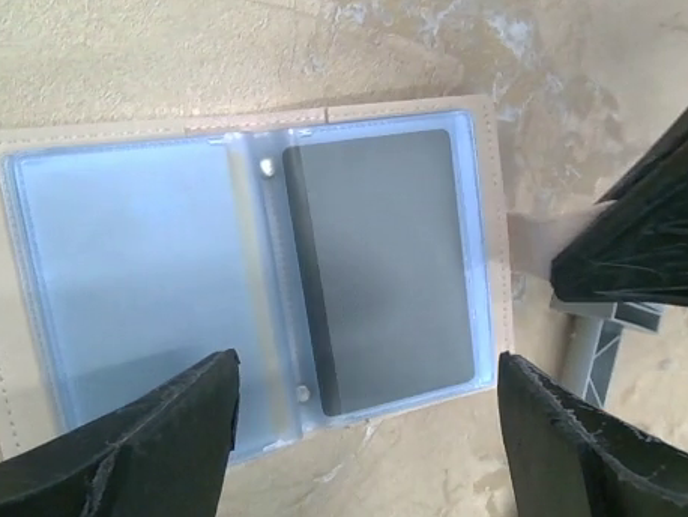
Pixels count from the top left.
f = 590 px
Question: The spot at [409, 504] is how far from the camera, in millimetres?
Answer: 215 millimetres

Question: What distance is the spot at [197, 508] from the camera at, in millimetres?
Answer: 118 millimetres

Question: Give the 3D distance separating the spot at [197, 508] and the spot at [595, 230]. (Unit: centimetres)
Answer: 12 centimetres

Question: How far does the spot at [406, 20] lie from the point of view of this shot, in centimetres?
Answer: 20 centimetres

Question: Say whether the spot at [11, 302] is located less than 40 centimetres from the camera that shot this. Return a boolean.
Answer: True

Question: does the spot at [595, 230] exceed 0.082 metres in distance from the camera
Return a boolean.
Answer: True

